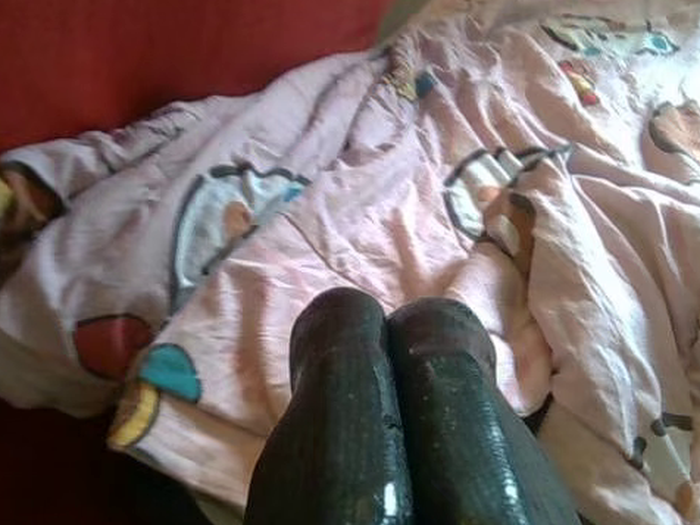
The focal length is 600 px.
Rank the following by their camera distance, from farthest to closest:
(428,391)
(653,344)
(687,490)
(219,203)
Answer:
1. (219,203)
2. (653,344)
3. (687,490)
4. (428,391)

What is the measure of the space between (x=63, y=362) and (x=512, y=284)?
0.335m

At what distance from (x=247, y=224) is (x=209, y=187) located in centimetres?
4.5

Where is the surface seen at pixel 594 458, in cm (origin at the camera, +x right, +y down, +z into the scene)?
(15.3, 12.3, 36.7)

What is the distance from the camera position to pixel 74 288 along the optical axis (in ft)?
1.403

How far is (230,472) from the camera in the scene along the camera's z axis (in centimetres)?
39.4

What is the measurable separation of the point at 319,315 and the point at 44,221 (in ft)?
1.445

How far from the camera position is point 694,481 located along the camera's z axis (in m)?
0.375

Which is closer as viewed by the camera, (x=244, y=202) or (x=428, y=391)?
(x=428, y=391)

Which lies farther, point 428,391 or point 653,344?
point 653,344

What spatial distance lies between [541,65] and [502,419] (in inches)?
33.17

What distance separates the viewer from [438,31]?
0.879 m

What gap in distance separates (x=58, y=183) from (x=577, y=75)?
0.678 m

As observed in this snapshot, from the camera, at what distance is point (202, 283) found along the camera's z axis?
46.0 centimetres

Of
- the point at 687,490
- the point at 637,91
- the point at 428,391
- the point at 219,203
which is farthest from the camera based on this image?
the point at 637,91

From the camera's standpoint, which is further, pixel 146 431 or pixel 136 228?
pixel 136 228

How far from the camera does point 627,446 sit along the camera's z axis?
1.198ft

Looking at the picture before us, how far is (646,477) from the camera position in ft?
1.207

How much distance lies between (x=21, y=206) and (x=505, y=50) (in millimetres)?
681

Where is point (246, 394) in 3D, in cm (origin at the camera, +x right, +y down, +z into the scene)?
(-7.5, 9.5, 41.8)

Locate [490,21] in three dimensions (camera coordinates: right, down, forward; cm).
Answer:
(21.6, -37.1, 94.2)

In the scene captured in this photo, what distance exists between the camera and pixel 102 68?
1.573 feet

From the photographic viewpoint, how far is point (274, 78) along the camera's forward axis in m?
0.690
